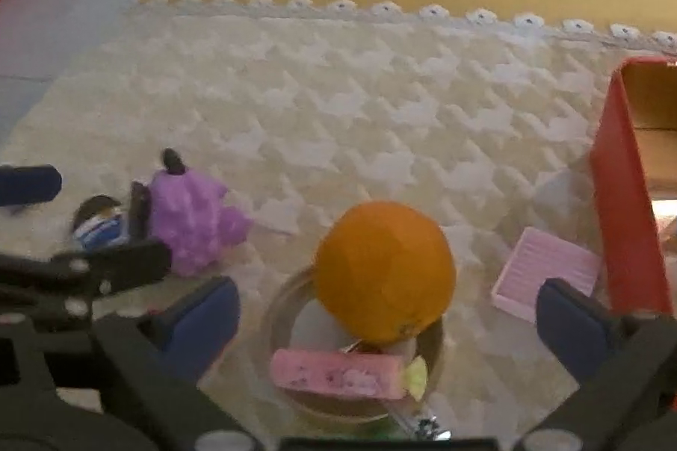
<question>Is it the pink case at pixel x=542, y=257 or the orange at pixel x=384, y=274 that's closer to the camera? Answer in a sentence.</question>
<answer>Out of the pink case at pixel x=542, y=257 and the orange at pixel x=384, y=274, closest to the camera is the orange.</answer>
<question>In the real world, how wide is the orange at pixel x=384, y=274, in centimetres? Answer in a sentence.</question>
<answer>The orange at pixel x=384, y=274 has a width of 5.1 cm.</answer>
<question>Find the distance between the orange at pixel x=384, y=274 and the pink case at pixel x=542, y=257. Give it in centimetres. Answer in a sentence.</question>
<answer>From the orange at pixel x=384, y=274 to the pink case at pixel x=542, y=257 it is 10.0 cm.</answer>
